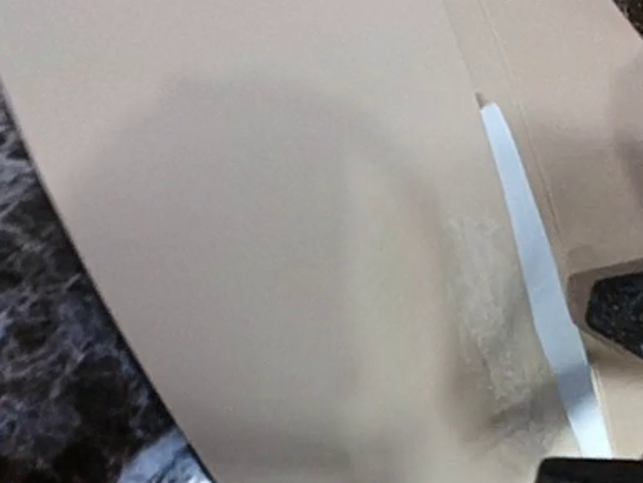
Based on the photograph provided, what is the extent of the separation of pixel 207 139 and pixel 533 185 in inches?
3.30

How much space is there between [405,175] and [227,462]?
6.4cm

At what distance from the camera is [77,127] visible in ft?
0.26

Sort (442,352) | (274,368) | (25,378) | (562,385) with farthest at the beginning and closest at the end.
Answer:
(562,385) > (442,352) > (274,368) > (25,378)

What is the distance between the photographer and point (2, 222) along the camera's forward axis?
2.98 inches

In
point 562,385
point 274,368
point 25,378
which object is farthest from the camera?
point 562,385

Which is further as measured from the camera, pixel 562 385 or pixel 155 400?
pixel 562 385

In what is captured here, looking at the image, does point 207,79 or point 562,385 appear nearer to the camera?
point 207,79

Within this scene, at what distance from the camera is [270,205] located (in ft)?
0.32

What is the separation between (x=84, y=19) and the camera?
8.0 cm

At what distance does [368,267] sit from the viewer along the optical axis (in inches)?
4.27

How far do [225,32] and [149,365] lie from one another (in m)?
0.06

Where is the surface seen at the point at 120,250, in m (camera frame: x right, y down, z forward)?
(-0.031, 0.001, 0.084)

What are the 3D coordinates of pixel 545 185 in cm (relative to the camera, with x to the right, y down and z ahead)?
(5.7, -1.5, 13.8)

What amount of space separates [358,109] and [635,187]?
0.264ft

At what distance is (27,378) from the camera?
7.7cm

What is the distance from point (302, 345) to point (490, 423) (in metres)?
0.06

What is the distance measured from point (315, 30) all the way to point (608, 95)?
79 millimetres

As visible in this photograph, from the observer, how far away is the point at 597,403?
0.15 metres

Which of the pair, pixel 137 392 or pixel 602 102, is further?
pixel 602 102

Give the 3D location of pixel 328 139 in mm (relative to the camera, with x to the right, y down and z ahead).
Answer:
(1, -19, 104)

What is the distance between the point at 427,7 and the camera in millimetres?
119

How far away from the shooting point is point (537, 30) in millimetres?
131
